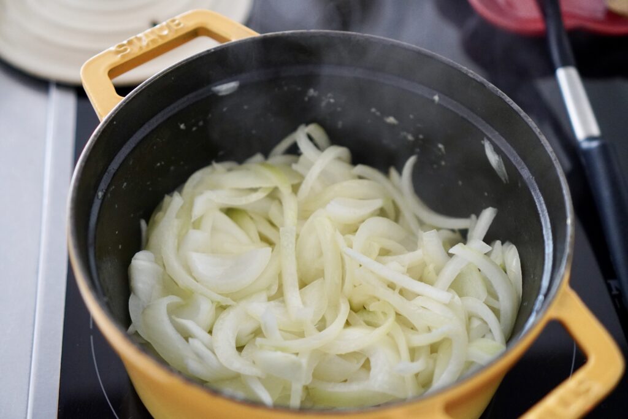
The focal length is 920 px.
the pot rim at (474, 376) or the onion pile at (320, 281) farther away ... The onion pile.
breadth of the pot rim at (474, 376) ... 23.1 cm.
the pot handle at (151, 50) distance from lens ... 51.2 cm.
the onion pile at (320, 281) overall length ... 21.5 cm.
